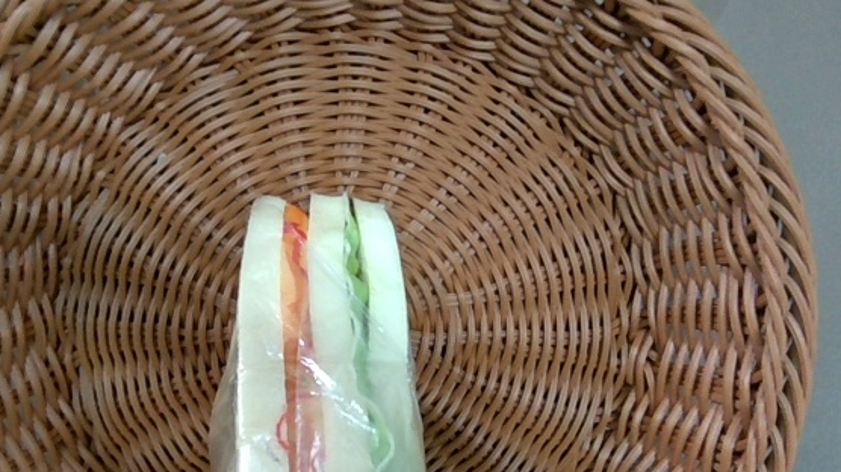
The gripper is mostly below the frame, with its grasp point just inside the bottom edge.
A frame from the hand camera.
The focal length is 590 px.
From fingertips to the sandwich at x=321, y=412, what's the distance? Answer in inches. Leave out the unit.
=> 0.7
